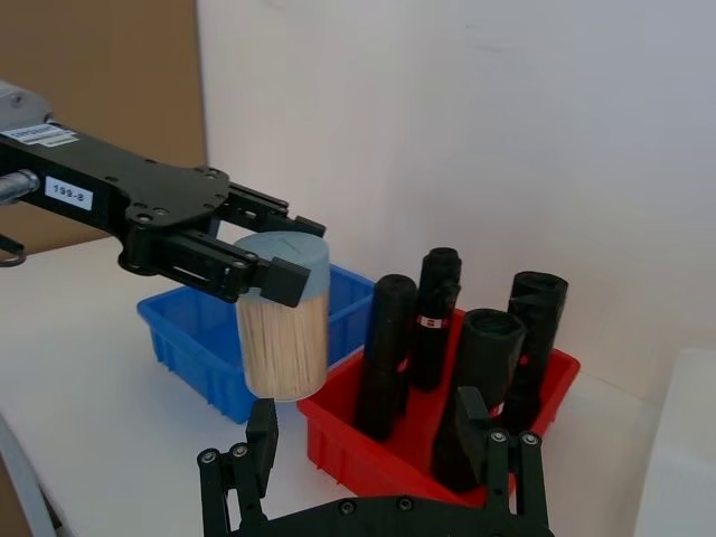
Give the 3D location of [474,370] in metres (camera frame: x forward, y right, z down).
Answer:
(0.322, 0.087, 0.074)

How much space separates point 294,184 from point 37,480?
54.6 centimetres

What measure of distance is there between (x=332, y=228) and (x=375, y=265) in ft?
0.33

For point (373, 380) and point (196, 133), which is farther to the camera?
point (196, 133)

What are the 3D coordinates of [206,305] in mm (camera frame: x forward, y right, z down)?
(543, -185, 45)

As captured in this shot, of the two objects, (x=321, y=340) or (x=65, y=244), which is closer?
(x=321, y=340)

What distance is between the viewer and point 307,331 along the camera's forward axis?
0.731ft

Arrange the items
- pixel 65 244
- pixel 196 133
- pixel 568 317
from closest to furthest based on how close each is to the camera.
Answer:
pixel 568 317, pixel 65 244, pixel 196 133

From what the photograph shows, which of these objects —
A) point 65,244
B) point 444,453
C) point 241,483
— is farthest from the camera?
point 65,244

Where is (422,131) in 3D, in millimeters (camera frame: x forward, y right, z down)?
(580, 87, -182)

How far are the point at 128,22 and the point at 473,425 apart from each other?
0.84 meters

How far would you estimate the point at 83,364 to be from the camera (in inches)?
19.12

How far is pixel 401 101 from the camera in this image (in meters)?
0.59

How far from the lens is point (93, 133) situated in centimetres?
73.6

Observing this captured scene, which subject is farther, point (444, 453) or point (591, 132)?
point (591, 132)

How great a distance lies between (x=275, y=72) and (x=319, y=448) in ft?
1.95

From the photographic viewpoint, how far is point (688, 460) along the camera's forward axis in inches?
16.13

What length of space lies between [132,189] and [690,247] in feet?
1.60

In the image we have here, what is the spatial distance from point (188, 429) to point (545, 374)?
1.122 feet

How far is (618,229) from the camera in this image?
1.530ft

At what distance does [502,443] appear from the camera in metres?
0.14

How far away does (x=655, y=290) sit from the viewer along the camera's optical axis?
462 millimetres

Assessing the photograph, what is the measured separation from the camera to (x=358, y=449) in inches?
12.92
